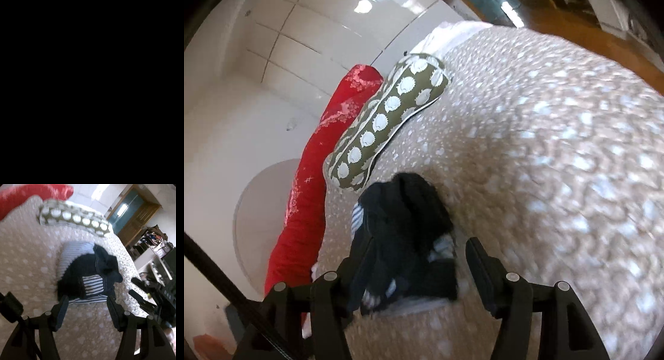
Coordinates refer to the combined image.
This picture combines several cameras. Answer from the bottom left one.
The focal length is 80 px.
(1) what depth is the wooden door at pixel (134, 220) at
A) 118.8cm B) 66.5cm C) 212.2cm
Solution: C
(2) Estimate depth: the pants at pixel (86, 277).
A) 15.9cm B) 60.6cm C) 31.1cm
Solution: A
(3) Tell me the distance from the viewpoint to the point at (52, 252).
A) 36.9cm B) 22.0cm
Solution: B
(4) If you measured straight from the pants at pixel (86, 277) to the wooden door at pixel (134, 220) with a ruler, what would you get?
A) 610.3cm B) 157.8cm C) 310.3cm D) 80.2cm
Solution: C
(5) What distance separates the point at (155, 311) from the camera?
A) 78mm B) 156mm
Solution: B
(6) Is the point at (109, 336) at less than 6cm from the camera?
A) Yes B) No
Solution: B
